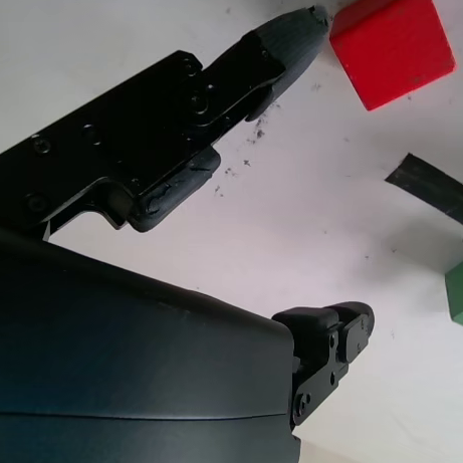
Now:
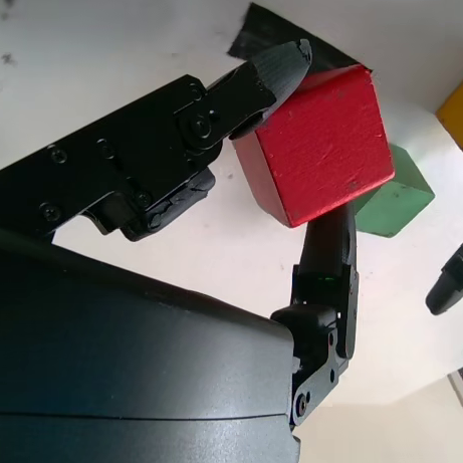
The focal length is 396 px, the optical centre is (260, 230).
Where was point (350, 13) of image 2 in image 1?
out of view
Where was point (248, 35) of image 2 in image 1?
[403, 169]
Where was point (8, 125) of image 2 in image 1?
[231, 193]
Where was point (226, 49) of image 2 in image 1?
[385, 175]
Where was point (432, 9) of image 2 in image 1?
out of view
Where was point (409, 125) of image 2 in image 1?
out of view
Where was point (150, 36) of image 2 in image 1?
[335, 160]
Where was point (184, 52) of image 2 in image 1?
[355, 172]
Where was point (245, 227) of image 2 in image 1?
[368, 296]
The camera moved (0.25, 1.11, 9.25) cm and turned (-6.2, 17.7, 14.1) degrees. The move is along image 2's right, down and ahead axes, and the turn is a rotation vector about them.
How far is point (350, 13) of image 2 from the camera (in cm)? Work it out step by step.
Match in image 1: out of view, so can't triangulate
Estimated depth ~ 20.0 cm
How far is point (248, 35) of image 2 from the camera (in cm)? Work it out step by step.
Match in image 1: (403, 169)
Lens distortion: small
With the camera's turn undone = (403, 169) rotated by (6.2, -17.7, -14.1) degrees = (254, 111)
Disparity in y = 111 - 35 = 76 px
Pixels from centre = 111 - 230 = -119 px
Depth = (focal length * move down - pixels from centre * move ahead) / disparity = (396 * 1.11 - (-119) * 9.25) / 76 = (439.56 - (-1100.75)) / 76 = 1540.31 / 76 = 20.3 cm
